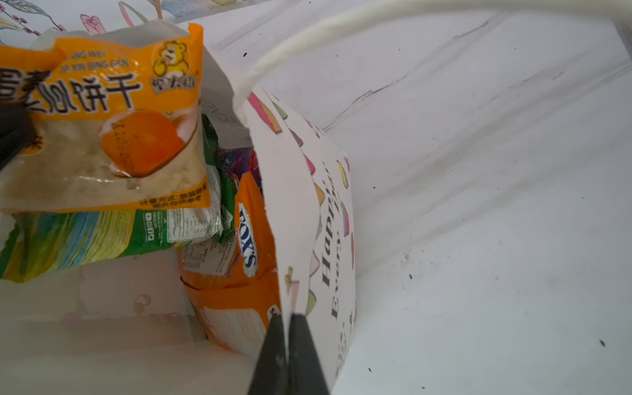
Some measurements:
Q: At what distance from the camera does the spot at (479, 237) appear?
A: 33.7 cm.
Q: Kindly provide the distance between the spot at (400, 245) and the spot at (479, 237).
A: 8.1 cm.
Q: Can you estimate how far the spot at (570, 297) is from the spot at (611, 57)?
A: 26.5 cm.
Q: Does the spot at (570, 297) appear closer to the camera than the spot at (611, 57) in this picture? True or false?
A: True.
Q: How much deeper does the spot at (400, 245) sit in the image than the spot at (88, 224)?
A: 21.9 cm.
Q: How far is the spot at (424, 363) from me, looking through this camera?
A: 31.6 cm.
Q: depth from camera for the spot at (486, 354)
A: 31.0 cm.
Q: Could you work out the distance between the spot at (486, 354) and the spot at (424, 363)?
A: 5.7 cm.
